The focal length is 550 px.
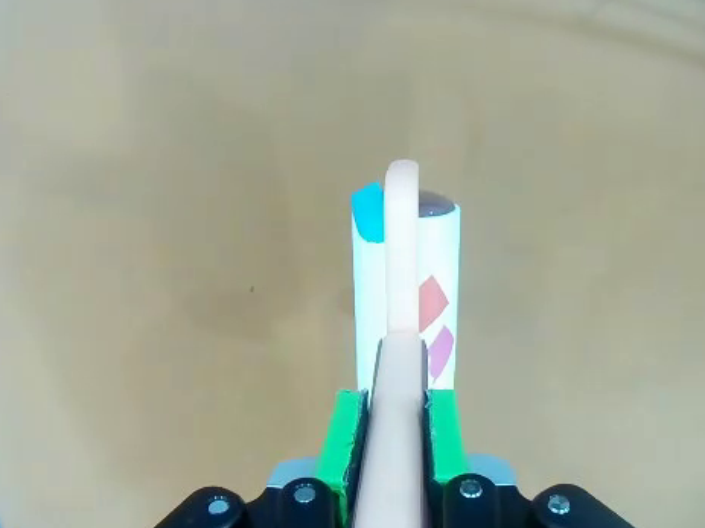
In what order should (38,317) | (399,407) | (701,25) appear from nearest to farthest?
(399,407)
(38,317)
(701,25)

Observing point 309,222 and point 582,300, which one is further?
point 582,300

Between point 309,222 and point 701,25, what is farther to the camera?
point 701,25

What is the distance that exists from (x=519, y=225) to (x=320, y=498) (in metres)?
0.27

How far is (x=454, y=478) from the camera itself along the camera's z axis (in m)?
0.11

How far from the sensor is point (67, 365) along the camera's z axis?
11.88 inches

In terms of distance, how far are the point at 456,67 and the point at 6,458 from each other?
384 millimetres

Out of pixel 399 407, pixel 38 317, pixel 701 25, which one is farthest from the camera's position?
pixel 701 25

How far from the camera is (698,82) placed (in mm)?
353

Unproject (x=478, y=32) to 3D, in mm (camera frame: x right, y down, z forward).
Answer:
(78, -146, 320)

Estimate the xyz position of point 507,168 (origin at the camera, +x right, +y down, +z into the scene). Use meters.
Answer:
(0.097, -0.061, 0.334)

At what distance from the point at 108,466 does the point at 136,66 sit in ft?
0.80

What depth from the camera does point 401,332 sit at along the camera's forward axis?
181mm

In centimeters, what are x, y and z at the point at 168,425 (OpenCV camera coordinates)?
(-11.4, 9.8, 31.7)

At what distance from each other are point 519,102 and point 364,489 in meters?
0.28

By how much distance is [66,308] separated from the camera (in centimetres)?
29.8

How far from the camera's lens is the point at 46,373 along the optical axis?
30.0 centimetres

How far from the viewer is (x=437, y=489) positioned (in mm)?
113

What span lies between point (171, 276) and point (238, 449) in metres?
0.12

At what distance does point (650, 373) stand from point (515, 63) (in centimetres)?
25.2

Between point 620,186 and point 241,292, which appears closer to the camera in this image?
point 241,292

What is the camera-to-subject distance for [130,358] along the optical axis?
0.31 meters

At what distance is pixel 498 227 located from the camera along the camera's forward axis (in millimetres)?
338
